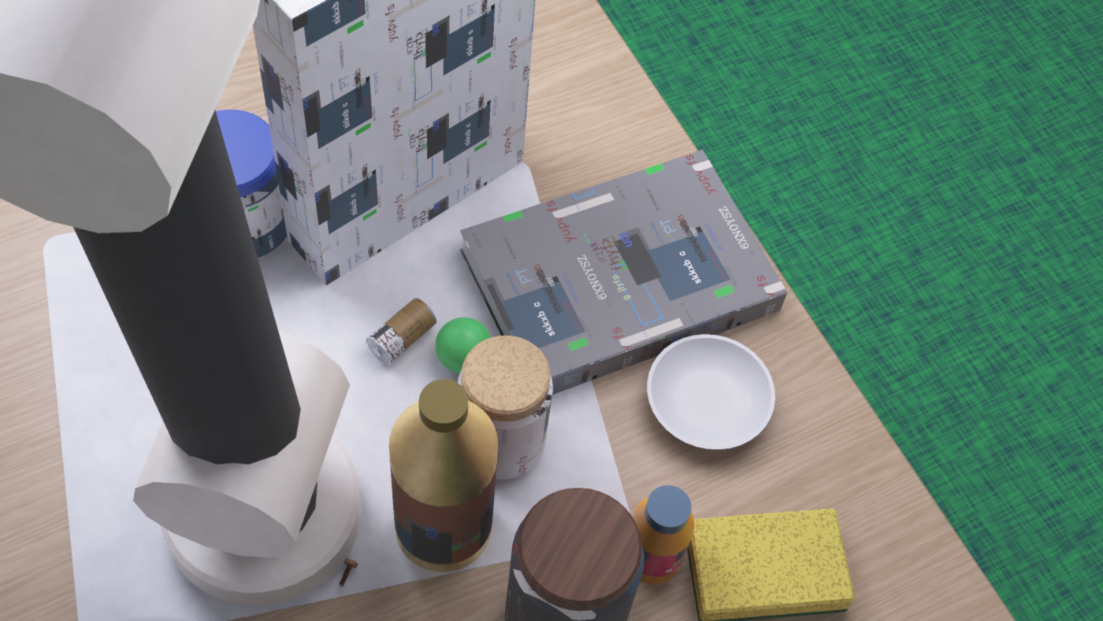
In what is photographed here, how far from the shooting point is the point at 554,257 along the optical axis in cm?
116.4

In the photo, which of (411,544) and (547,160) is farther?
(547,160)

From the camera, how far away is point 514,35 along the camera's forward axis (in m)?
1.088

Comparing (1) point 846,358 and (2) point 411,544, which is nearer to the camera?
(2) point 411,544

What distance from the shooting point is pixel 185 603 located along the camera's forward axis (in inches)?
40.80

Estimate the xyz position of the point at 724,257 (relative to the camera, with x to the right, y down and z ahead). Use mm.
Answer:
(135, -42, 1174)

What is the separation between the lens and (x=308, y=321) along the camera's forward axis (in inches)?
45.45

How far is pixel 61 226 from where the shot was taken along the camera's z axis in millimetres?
1184

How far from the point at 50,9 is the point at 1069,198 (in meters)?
1.948

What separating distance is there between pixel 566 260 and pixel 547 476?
17.3cm

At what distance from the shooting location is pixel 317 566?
1.021 meters

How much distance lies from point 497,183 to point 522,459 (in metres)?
0.266

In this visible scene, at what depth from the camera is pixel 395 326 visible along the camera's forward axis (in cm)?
112.7

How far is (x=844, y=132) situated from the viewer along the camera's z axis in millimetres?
2306

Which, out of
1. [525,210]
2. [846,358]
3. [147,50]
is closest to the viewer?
[147,50]

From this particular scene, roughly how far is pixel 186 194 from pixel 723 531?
52.1cm

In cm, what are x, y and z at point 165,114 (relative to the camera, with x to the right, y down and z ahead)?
(-15.4, -7.8, 60.0)
